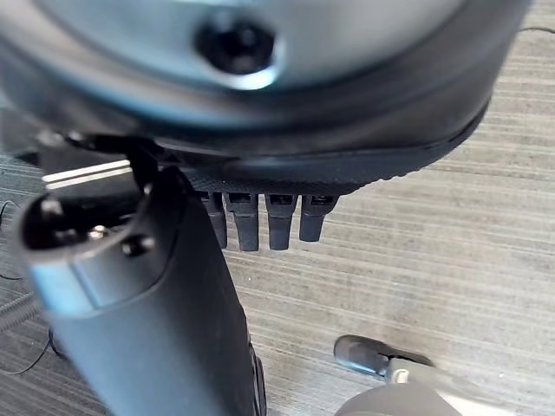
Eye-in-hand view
Query: what depth is the spot at pixel [471, 109] at
Result: about 2.4 inches
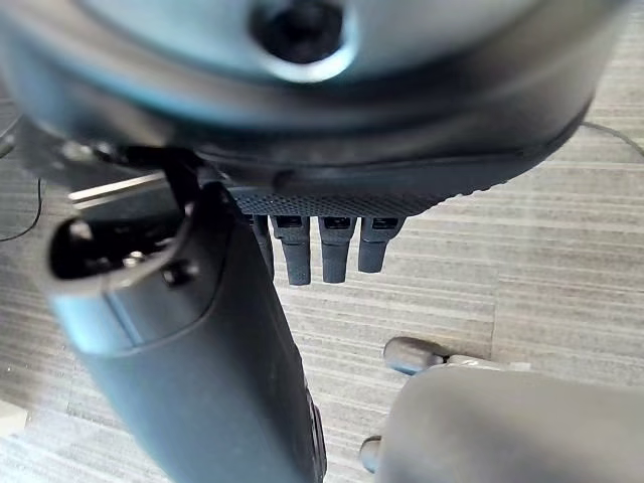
Query: what depth is the spot at pixel [233, 420] at
Result: about 2.4 inches
